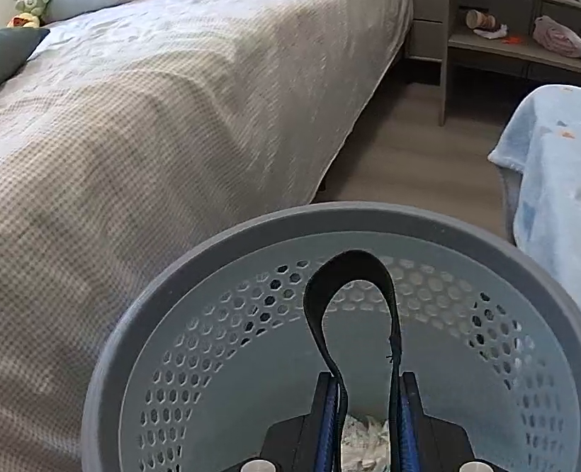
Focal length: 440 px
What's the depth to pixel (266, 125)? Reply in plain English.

From where the picture was taken, pixel (266, 125) is about 67cm away.

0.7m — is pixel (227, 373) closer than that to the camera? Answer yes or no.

yes

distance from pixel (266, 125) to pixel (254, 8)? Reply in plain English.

Pixel (266, 125) and pixel (254, 8) are 23cm apart.

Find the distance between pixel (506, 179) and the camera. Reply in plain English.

The range from the camera to pixel (506, 179) is 63cm.

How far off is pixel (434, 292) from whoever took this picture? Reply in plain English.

The depth of pixel (434, 292) is 28cm.

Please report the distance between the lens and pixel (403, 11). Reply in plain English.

Pixel (403, 11) is at a depth of 131cm.

